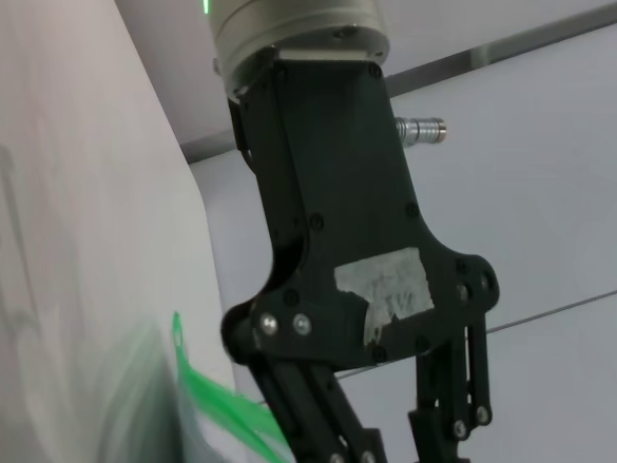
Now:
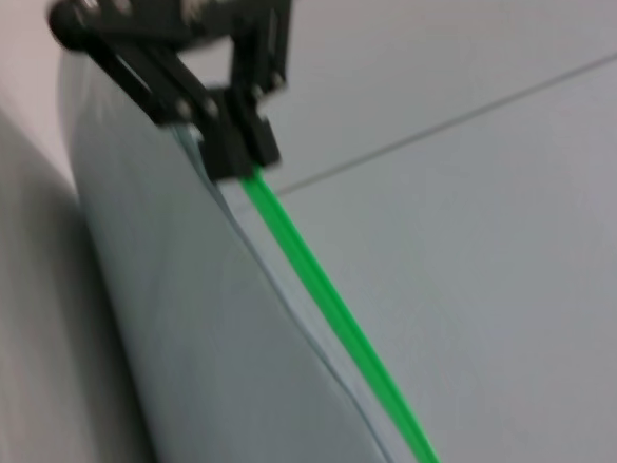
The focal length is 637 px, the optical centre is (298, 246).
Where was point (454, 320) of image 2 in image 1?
out of view
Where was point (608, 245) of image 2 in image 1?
out of view
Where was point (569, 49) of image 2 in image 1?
out of view
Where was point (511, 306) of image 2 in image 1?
out of view
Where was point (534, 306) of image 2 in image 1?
out of view
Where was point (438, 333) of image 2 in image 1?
out of view
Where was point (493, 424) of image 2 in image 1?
out of view
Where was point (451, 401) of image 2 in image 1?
out of view
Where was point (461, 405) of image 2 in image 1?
out of view
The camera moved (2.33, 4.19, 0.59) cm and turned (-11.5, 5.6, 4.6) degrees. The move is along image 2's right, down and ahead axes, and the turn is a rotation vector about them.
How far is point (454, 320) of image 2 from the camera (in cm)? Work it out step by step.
Same point in image 1: out of view, so can't triangulate
Depth ≈ 45.8 cm
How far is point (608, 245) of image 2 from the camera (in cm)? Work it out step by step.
Same point in image 1: out of view, so can't triangulate
Depth ≈ 45.1 cm
